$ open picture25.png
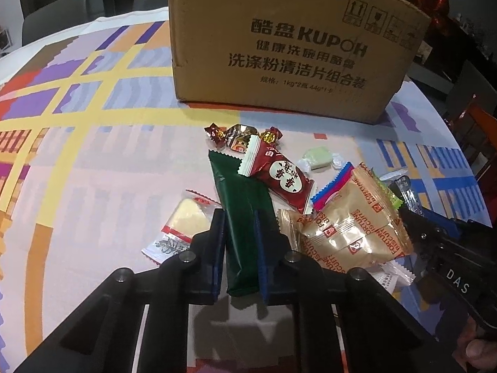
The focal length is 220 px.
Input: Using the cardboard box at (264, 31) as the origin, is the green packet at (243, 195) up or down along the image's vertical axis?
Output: down
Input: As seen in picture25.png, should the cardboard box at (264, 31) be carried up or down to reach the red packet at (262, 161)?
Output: down
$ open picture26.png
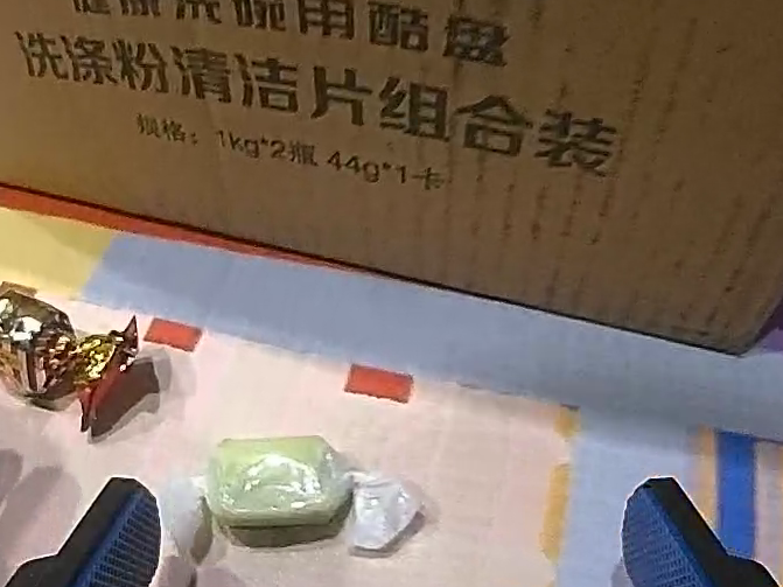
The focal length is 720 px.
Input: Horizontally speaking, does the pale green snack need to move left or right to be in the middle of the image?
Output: right
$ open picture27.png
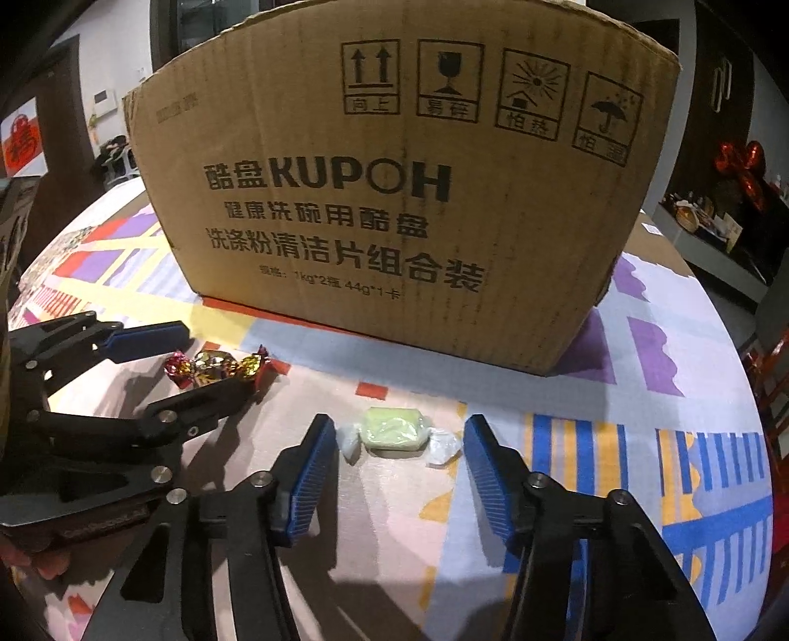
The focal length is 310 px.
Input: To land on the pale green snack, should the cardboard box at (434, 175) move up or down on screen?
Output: down
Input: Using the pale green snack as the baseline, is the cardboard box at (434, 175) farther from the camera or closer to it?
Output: closer
